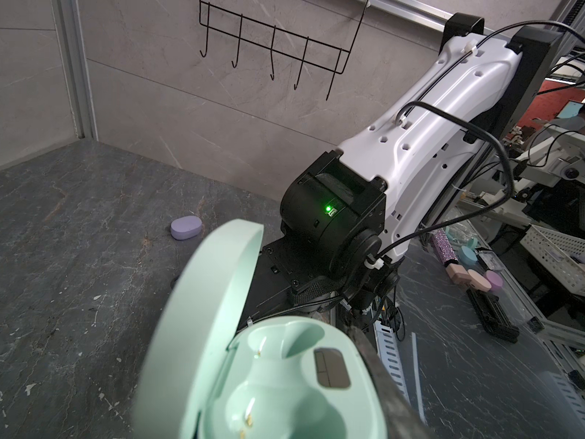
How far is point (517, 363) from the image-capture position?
499 mm

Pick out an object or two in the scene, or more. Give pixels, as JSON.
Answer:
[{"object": "open mint charging case", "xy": [287, 379]}]

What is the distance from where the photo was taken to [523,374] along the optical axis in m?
0.485

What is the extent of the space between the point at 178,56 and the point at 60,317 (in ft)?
1.817

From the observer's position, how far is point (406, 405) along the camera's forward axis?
65mm

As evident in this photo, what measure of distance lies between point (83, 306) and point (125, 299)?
0.049 m

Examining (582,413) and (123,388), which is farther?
(582,413)

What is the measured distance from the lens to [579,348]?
58.7cm

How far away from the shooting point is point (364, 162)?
7.89 inches

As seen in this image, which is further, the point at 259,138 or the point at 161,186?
the point at 259,138

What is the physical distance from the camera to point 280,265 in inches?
8.32

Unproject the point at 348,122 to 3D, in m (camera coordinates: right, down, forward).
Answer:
(0.145, -0.235, 0.618)

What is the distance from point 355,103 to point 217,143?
389mm

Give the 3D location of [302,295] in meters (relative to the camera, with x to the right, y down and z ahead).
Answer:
(0.009, 0.058, 0.208)

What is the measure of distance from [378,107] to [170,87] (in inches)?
21.13

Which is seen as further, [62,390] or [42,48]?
[42,48]

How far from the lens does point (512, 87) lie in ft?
0.757

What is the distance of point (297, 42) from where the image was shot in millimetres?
535
